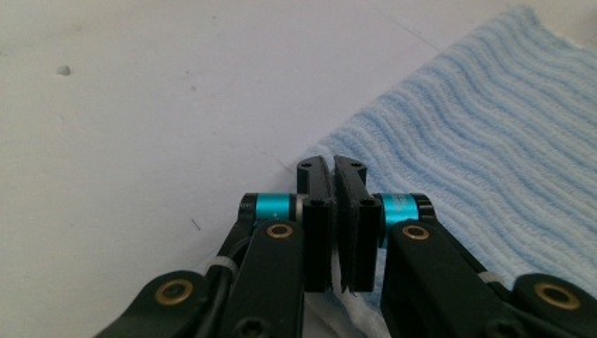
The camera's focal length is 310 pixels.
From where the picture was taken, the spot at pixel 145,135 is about 0.126 m away.
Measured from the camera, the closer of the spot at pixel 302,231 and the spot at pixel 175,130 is the spot at pixel 302,231.
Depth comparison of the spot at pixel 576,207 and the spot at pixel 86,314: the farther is the spot at pixel 576,207.
